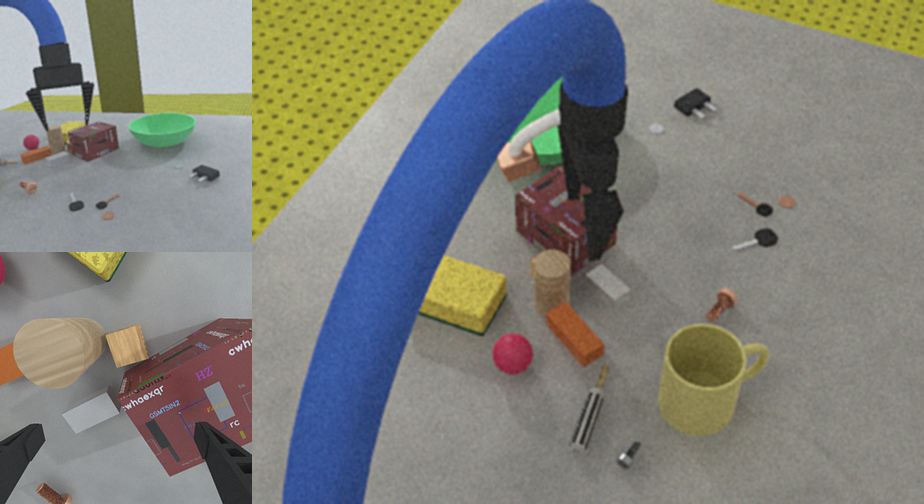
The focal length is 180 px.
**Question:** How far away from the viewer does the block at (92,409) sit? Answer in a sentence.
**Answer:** The depth of the block at (92,409) is 0.169 m.

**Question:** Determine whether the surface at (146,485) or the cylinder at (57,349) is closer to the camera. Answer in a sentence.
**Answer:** Of the two, the surface at (146,485) and the cylinder at (57,349), the one nearest the camera is the cylinder at (57,349).

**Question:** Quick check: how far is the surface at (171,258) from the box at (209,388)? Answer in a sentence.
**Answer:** Measured point to point, the surface at (171,258) and the box at (209,388) are 0.107 m apart.

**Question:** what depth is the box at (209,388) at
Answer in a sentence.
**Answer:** In camera coordinates, the box at (209,388) has a depth of 0.110 m.

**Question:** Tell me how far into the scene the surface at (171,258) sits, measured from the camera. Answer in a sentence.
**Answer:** The estimated depth of the surface at (171,258) from the camera is 0.142 m.

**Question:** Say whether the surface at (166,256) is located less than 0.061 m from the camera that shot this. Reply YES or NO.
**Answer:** NO

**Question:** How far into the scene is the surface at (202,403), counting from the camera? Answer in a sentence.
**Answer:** The range from the camera to the surface at (202,403) is 0.113 m.

